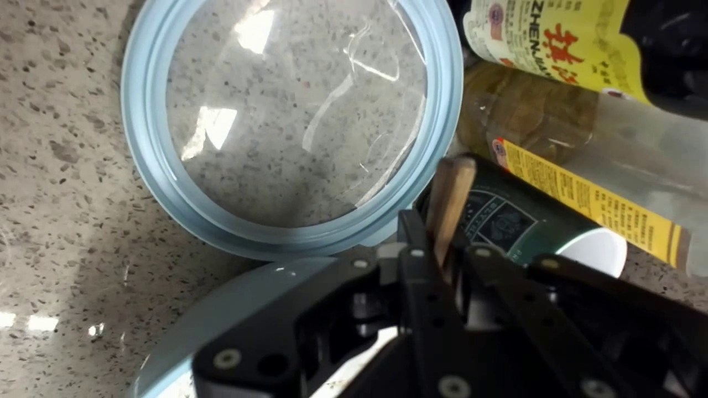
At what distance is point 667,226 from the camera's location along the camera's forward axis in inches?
6.41

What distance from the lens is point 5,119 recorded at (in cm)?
17.9

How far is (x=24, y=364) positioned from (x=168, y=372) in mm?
137

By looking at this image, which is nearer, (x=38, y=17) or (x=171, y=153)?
(x=38, y=17)

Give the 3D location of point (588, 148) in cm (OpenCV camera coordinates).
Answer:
(11.0, -2.4, 19.2)

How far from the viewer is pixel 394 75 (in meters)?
0.25

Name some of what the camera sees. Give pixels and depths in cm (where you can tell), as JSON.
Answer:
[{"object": "round blue-rimmed lid", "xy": [145, 132], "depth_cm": 19.8}, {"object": "dark green cup", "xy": [506, 218], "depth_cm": 24.2}, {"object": "wooden chopsticks", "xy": [451, 190]}]

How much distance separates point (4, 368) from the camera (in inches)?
9.10

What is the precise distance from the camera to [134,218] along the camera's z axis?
222mm

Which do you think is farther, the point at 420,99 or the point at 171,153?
the point at 420,99

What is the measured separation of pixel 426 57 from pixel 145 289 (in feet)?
0.72

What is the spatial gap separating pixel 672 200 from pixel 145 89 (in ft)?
0.76

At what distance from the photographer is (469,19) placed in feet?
0.72

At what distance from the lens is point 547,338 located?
3.33 inches

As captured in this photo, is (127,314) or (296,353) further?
(127,314)

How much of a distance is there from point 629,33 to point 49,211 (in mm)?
266

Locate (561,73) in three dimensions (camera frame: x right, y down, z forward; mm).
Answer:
(94, -58, 187)

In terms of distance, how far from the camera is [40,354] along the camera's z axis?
236 millimetres
